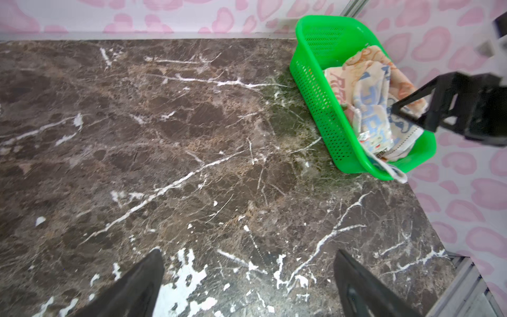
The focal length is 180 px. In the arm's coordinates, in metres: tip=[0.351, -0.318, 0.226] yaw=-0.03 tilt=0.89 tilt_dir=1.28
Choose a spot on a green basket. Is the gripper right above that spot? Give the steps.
Green basket: pixel (320, 90)
Going straight down, the gripper lands at: (202, 244)
Offset right in the picture ≈ 0.214 m
Offset up in the picture ≈ 0.280 m
Picture right, in the arm's axes = (cos(yaw), sin(yaw)) = (cos(-0.03), sin(-0.03)) = (1.000, -0.030)
Picture up, in the arm's axes = (-sin(yaw), cos(yaw)) = (0.030, 1.000)
Move = offset right × picture right + offset up × picture up = 0.214 × (1.000, -0.030) + 0.280 × (0.030, 1.000) = (0.222, 0.274) m
Target = tip + move = (0.351, -0.318) + (0.222, 0.274) = (0.573, -0.044) m
Distance to move = √(0.222² + 0.274²) = 0.353 m
Lined up (within 0.02 m)? 0.353 ≥ 0.02, so no
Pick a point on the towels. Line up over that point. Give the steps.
Towels: pixel (372, 109)
Going straight down, the gripper lands at: (202, 244)
Offset right in the picture ≈ 0.308 m
Offset up in the picture ≈ 0.232 m
Picture right, in the arm's axes = (cos(yaw), sin(yaw)) = (cos(-0.03), sin(-0.03)) = (1.000, -0.030)
Picture up, in the arm's axes = (-sin(yaw), cos(yaw)) = (0.030, 1.000)
Move = offset right × picture right + offset up × picture up = 0.308 × (1.000, -0.030) + 0.232 × (0.030, 1.000) = (0.315, 0.223) m
Target = tip + move = (0.351, -0.318) + (0.315, 0.223) = (0.666, -0.095) m
Distance to move = √(0.315² + 0.223²) = 0.386 m
Already lined up (within 0.02 m)? 0.386 ≥ 0.02, so no
